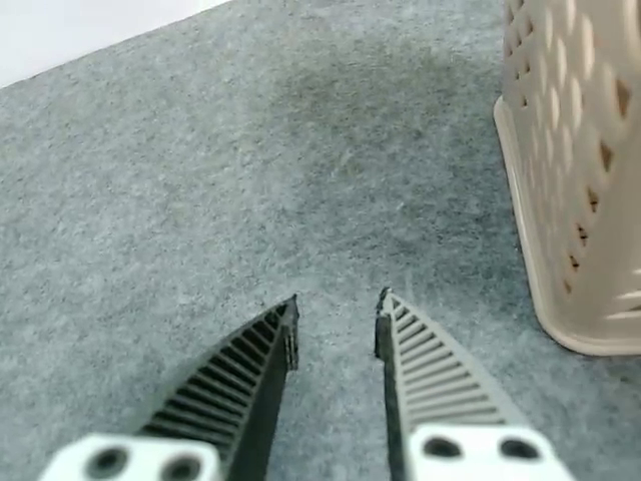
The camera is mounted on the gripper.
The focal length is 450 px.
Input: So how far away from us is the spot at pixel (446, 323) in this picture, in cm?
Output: Somewhere near 18.4 cm.
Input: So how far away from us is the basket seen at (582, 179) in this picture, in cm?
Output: Somewhere near 11.9 cm.
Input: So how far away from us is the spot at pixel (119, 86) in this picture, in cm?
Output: Somewhere near 36.7 cm.
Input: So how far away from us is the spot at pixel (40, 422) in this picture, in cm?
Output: Somewhere near 21.5 cm.
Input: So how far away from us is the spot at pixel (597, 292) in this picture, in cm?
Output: Somewhere near 13.4 cm.
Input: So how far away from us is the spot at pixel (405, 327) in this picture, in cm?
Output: Somewhere near 11.9 cm.
